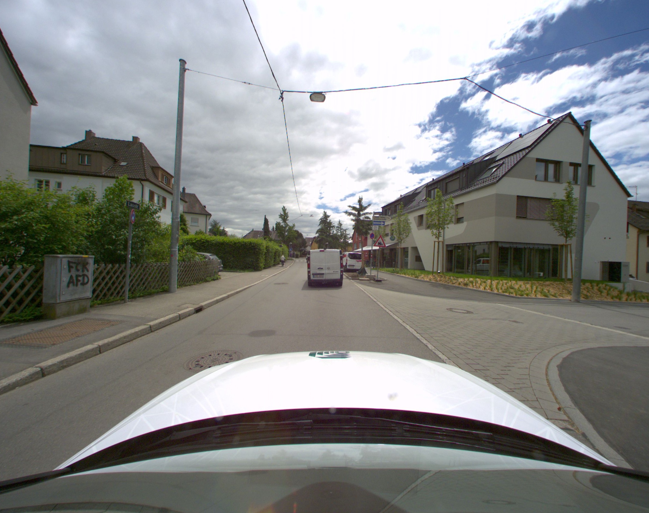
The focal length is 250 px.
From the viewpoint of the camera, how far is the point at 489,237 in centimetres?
1878

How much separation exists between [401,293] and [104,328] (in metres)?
10.2

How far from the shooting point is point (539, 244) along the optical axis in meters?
19.0

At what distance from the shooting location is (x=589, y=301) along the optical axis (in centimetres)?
1318

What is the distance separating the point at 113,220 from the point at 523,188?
2422 cm

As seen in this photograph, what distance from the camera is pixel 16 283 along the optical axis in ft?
16.1

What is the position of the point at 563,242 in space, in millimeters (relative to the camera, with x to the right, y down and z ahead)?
(18562, -1053, 19236)

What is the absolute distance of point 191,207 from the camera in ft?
140

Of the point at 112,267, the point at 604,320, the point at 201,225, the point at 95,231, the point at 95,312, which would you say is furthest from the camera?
the point at 201,225

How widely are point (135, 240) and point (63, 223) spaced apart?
1761mm

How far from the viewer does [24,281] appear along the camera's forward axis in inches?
196

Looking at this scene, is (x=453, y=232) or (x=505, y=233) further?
(x=453, y=232)

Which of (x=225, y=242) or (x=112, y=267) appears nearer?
(x=112, y=267)

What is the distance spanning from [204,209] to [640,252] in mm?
59128

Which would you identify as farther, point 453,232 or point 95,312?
point 453,232

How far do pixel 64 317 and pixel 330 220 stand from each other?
6720cm

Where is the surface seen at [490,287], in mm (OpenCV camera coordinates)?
(9400, 1735, 14042)

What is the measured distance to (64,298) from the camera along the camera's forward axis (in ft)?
17.4

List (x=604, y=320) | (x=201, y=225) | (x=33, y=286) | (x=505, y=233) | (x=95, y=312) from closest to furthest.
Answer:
(x=33, y=286) → (x=95, y=312) → (x=604, y=320) → (x=505, y=233) → (x=201, y=225)

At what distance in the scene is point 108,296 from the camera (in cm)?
699

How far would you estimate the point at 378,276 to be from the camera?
18.9 m

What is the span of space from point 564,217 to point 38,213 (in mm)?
23792

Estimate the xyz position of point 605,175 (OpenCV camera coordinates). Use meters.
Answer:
(22.67, -6.45, 20.02)
